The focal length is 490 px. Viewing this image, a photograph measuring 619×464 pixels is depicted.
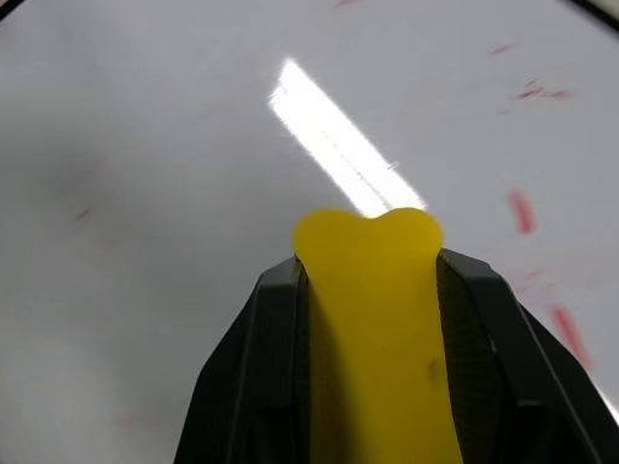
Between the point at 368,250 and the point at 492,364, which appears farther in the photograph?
the point at 368,250

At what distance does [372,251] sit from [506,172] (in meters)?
0.052

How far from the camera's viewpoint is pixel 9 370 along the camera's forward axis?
132 millimetres

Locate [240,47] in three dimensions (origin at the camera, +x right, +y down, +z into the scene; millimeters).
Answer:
(-20, -55, 144)

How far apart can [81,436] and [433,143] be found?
0.389ft

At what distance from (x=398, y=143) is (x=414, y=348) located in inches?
2.40

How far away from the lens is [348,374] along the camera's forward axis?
0.294ft

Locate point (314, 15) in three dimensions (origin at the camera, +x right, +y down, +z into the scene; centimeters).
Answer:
(0.2, -6.5, 14.3)

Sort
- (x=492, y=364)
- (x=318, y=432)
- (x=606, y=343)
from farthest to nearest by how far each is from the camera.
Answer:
(x=606, y=343)
(x=318, y=432)
(x=492, y=364)

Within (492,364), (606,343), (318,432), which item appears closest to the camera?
(492,364)

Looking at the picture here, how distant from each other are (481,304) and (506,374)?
0.041ft

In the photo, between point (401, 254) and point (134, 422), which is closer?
point (401, 254)

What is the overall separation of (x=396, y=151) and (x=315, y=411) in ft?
0.237

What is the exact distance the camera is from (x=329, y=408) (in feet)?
0.289

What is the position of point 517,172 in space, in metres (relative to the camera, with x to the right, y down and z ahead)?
(0.054, -0.015, 0.122)

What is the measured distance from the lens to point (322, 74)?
0.138 metres

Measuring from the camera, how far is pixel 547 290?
0.375 feet

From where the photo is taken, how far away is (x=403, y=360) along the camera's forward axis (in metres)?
0.089

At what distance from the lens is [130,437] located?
0.395 ft

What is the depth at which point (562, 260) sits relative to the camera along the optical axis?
115mm

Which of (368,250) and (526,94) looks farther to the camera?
(526,94)

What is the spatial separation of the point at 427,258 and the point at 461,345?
0.069 ft

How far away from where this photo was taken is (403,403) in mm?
87
